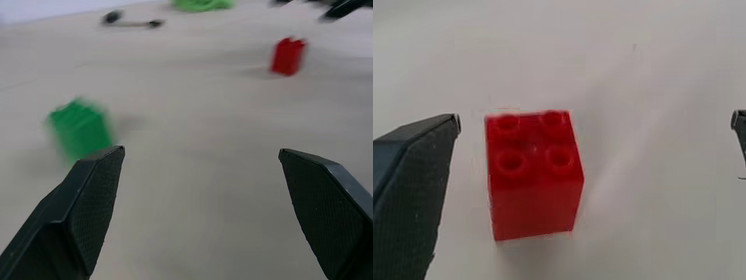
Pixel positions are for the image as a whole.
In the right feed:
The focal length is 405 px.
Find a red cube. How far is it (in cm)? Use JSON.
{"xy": [531, 171], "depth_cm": 13.5}
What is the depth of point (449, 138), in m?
0.097
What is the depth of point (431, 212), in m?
0.082
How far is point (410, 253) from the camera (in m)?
0.071
